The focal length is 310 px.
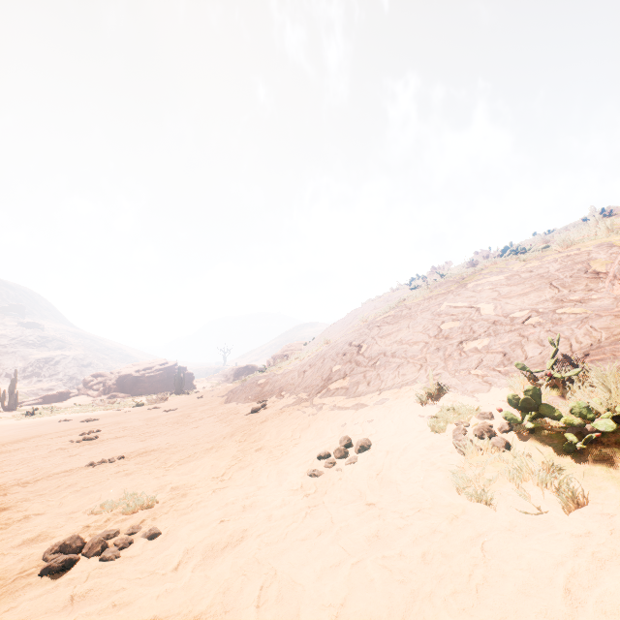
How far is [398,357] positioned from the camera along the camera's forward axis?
264 inches

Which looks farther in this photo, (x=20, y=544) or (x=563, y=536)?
(x=20, y=544)

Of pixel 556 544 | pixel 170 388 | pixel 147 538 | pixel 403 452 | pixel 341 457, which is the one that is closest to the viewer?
pixel 556 544

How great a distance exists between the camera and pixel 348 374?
24.4ft

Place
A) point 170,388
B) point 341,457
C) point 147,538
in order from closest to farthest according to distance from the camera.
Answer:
1. point 147,538
2. point 341,457
3. point 170,388

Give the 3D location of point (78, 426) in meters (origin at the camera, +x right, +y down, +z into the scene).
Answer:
(-8.40, 4.25, 11.27)

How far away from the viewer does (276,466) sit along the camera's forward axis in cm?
407

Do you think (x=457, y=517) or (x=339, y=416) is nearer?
(x=457, y=517)

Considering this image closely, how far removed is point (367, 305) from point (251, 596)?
16.1m

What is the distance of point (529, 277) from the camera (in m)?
7.02

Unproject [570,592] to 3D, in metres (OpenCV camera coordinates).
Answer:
(1.29, 1.40, 1.53)

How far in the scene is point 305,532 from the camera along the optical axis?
2461 mm

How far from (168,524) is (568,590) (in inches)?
118

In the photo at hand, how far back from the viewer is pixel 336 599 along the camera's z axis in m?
1.74

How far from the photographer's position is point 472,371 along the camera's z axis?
16.3ft

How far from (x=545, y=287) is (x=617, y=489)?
5.19 meters

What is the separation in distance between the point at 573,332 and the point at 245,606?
525cm

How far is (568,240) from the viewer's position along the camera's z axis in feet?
30.9

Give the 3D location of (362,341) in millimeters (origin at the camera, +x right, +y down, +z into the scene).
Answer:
(1494, 891, 8773)

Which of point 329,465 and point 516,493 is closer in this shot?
point 516,493

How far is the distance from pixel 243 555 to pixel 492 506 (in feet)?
6.14

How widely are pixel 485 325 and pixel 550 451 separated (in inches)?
142

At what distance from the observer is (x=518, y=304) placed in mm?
6070
